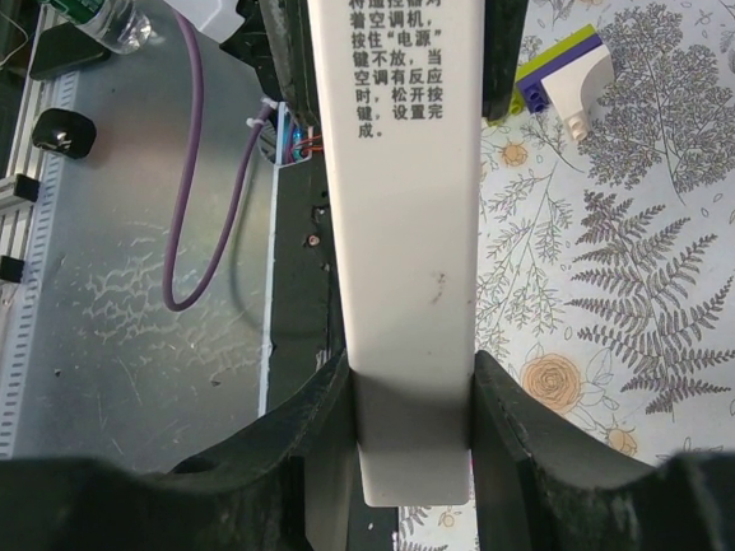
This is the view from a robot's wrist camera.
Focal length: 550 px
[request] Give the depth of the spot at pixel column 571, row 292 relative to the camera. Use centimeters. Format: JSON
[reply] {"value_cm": 36.6}
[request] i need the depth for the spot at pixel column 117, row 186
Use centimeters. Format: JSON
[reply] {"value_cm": 65.1}
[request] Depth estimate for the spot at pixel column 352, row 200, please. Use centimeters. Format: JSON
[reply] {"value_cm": 10.5}
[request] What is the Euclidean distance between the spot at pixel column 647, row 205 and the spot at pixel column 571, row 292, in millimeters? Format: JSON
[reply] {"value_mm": 77}
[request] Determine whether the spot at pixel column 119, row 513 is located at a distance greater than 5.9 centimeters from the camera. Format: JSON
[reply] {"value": false}
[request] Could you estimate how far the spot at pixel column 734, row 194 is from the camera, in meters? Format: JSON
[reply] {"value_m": 0.330}
